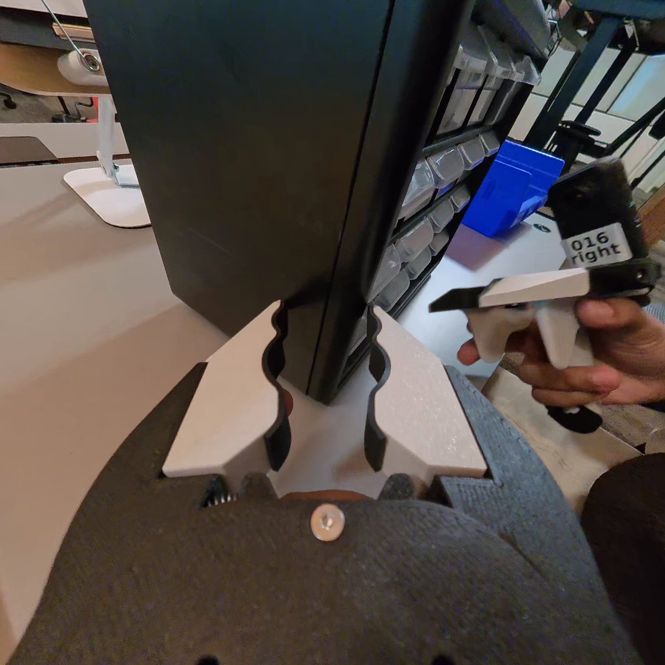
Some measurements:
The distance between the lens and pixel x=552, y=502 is 5.7 cm.
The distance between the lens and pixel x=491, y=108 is 19.0 cm.
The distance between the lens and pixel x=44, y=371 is 18.8 cm.
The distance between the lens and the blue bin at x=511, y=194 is 41.2 cm.
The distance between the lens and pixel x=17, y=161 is 36.7 cm.
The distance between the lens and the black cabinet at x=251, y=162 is 11.2 cm.
